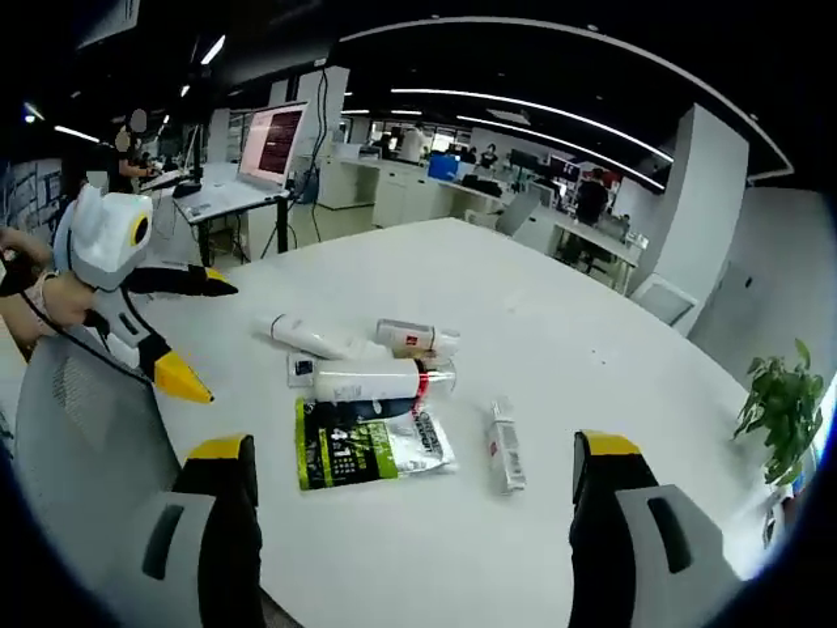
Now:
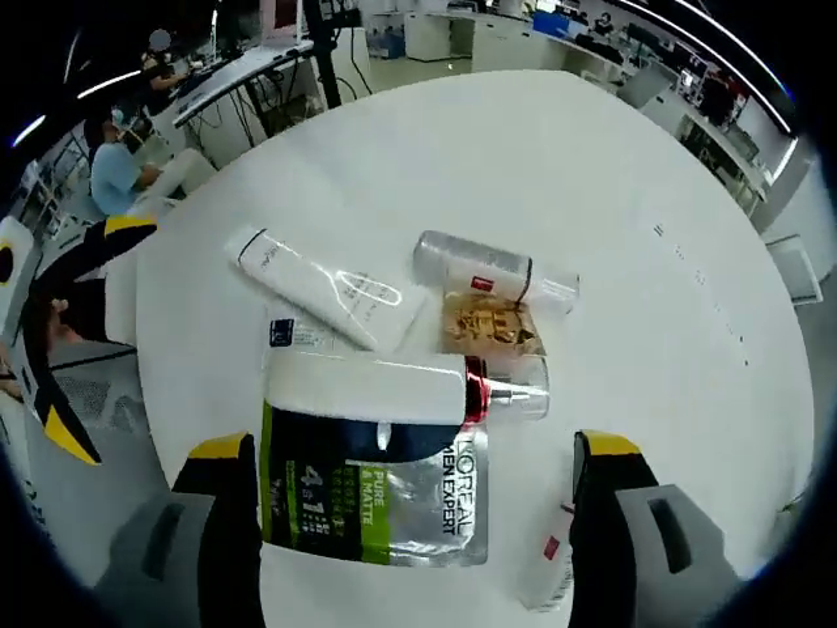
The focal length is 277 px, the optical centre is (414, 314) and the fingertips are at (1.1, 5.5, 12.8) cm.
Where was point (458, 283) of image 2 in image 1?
[399, 342]
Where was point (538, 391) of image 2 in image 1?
[450, 373]
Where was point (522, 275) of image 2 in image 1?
[430, 332]
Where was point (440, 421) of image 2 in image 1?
[405, 396]
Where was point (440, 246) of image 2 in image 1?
[389, 324]
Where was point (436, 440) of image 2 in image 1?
[405, 405]
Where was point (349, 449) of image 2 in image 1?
[358, 417]
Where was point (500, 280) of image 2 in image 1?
[420, 336]
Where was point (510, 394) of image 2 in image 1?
[438, 377]
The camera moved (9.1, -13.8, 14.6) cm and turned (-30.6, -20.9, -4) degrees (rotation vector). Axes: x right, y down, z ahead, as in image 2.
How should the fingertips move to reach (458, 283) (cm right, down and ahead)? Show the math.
In image 1: (399, 342)
Lens distortion: small
Without the rotation = (399, 342) rotated by (30.6, 20.9, 4) degrees = (513, 184)
Shift in y = 184 - 283 = -99 px
Pixels from centre = 184 - 314 = -130 px
Depth = (focal length * move down - pixels from centre * move ahead) / shift = (277 * (-13.8) - (-130) * 14.6) / (-99) = (-3822.6 - (-1898)) / (-99) = -1924.6 / (-99) = 19.4 cm
Right of the camera = (x - centre x) * depth / focal length = (458 - 414) * 19.4 / 277 = 3.1 cm
Down from the camera = (y - centre y) * depth / focal length = (283 - 314) * 19.4 / 277 = -2.2 cm
Offset = (right, down, depth) - fingertips = (3.1, -2.2, 19.4) - (1.1, 5.5, 12.8) = (2.0, -7.7, 6.6) cm
Between the fingers? no
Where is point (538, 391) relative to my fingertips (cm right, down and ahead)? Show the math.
In image 1: (450, 373)
Lens distortion: small
Without the rotation = (450, 373) rotated by (30.6, 20.9, 4) degrees = (569, 224)
Shift in y = 224 - 391 = -167 px
Pixels from centre = 224 - 314 = -90 px
Depth = (focal length * move down - pixels from centre * move ahead) / shift = (277 * (-13.8) - (-90) * 14.6) / (-167) = (-3822.6 - (-1314)) / (-167) = -2508.6 / (-167) = 15.0 cm
Right of the camera: about 7.4 cm
Down from the camera: about 4.6 cm
Offset = (right, down, depth) - fingertips = (7.4, 4.6, 15.0) - (1.1, 5.5, 12.8) = (6.3, -0.9, 2.2) cm
Between the fingers? no
